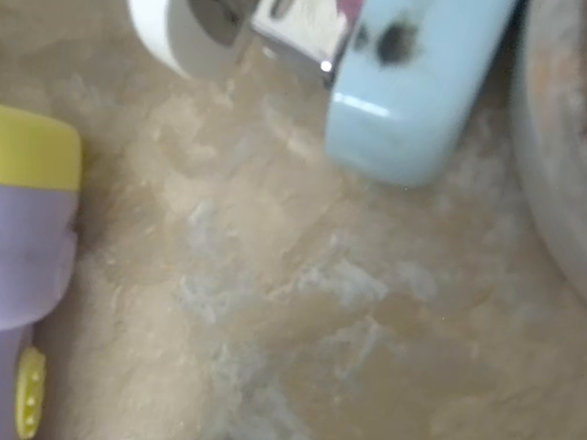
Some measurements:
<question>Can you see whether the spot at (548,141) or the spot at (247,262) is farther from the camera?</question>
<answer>The spot at (247,262)</answer>
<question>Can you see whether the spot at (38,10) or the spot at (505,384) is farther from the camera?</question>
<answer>The spot at (38,10)</answer>
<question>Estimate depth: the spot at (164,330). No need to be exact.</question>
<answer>About 108 millimetres</answer>
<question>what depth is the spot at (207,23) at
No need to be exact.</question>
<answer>About 90 millimetres</answer>
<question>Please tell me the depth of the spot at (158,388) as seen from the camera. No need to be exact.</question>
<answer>About 107 millimetres</answer>
